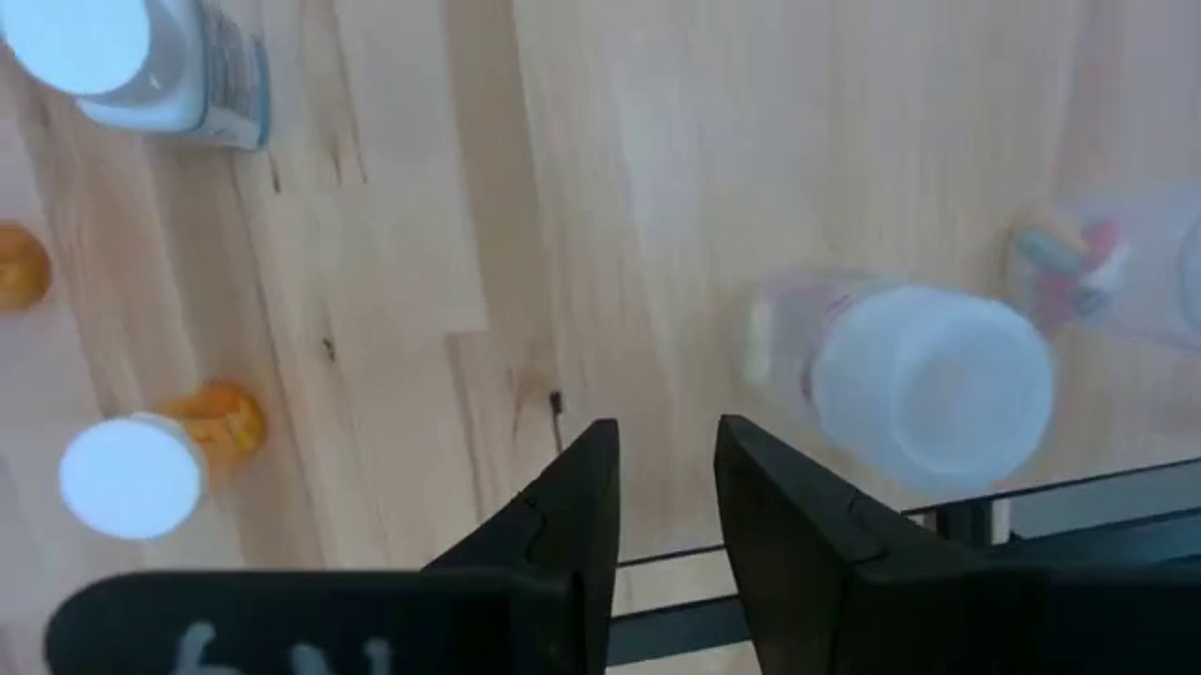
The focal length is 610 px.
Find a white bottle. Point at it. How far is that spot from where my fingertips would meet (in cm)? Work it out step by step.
Where the fingertips would meet: pixel (669, 446), depth ~ 10.9 cm
White bottle: pixel (156, 64), depth ~ 17.9 cm
Ahead = object depth - fingertip depth = 17.9 - 10.9 = 7.0 cm
Right of the fingertips ~ -14.5 cm
Down from the fingertips ~ -10.1 cm
Straight-line distance = sqrt(ahead**2 + right**2 + down**2) = sqrt(7.0**2 + (-14.5)**2 + (-10.1)**2) = 19.0 cm
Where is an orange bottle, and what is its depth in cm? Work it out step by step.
Position in the image: (143, 465)
Edges: (147, 413), (186, 519)
Span in the image = sqrt((186 - 147)**2 + (519 - 413)**2) = 113 px
Physical span ~ 4.0 cm
Distance = focal length * physical span / span in the image = 610 * 4.0 / 113 = 21.6 cm
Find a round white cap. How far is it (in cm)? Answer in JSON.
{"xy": [77, 38], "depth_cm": 17.2}
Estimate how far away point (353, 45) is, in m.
0.258
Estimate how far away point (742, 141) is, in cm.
14.0
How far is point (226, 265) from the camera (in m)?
0.266
